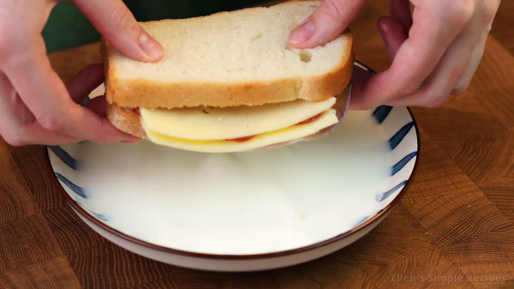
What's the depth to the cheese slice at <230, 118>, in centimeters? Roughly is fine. Roughly 32 cm.
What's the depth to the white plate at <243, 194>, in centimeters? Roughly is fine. Roughly 33 cm.
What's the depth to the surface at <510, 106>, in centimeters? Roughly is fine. Roughly 40 cm.
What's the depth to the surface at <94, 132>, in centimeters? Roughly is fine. Roughly 31 cm.
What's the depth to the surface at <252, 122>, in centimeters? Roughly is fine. Roughly 32 cm.
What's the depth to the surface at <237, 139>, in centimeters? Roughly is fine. Roughly 33 cm.
